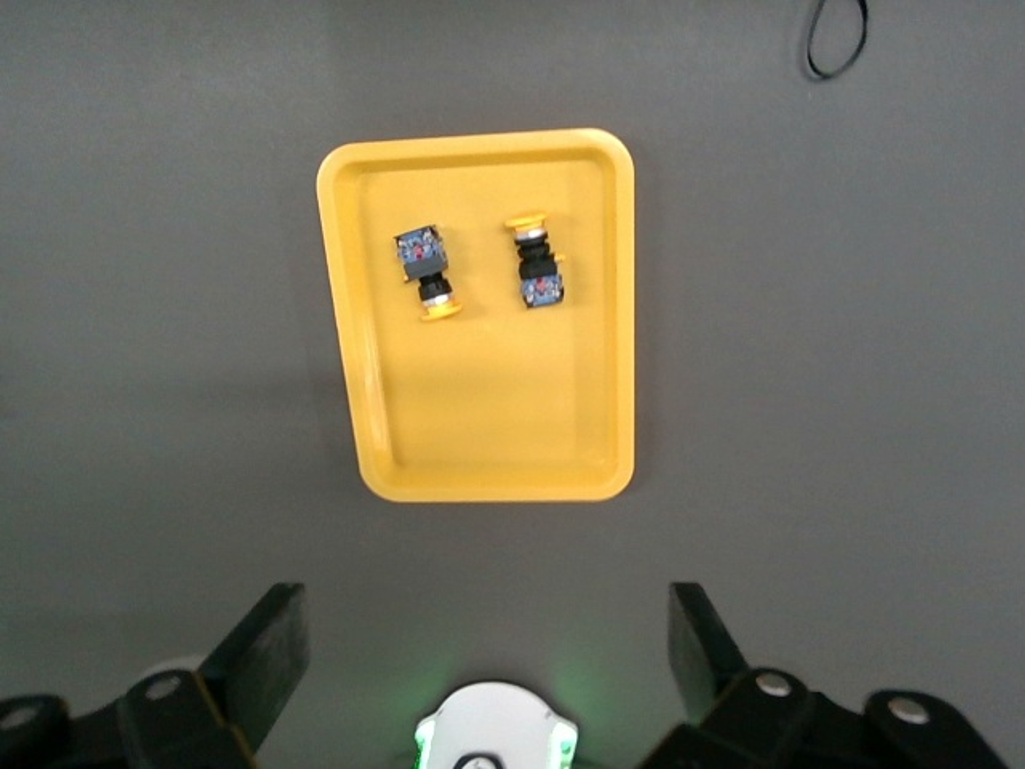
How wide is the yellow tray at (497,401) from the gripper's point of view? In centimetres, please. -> Somewhere near 26.5 cm.
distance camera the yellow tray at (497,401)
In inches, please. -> It's 23.7 in away.
